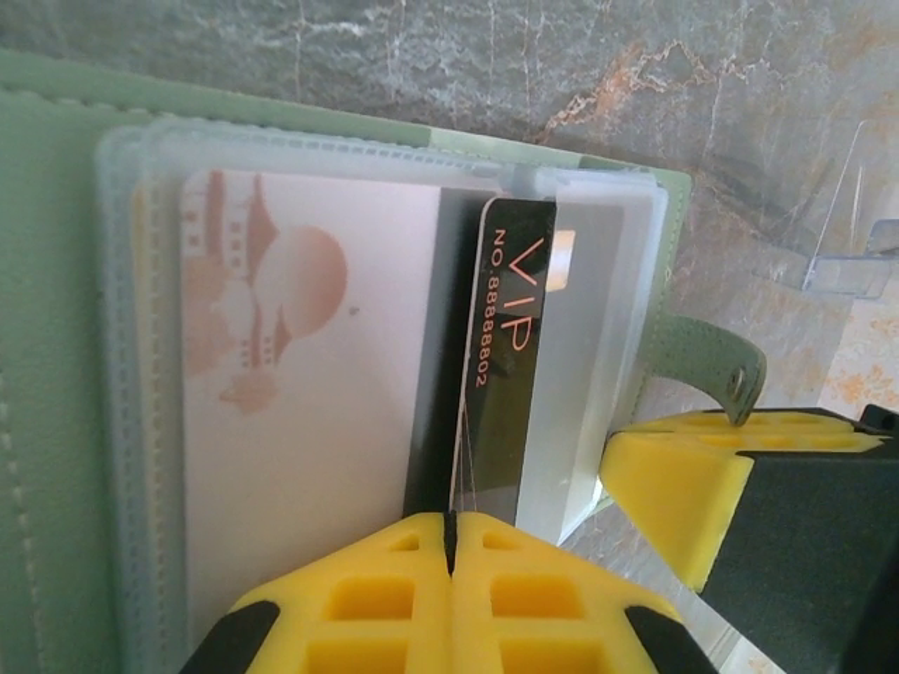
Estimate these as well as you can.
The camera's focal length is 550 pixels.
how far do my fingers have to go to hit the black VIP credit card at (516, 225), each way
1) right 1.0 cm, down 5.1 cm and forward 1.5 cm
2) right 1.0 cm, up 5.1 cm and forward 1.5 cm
2)
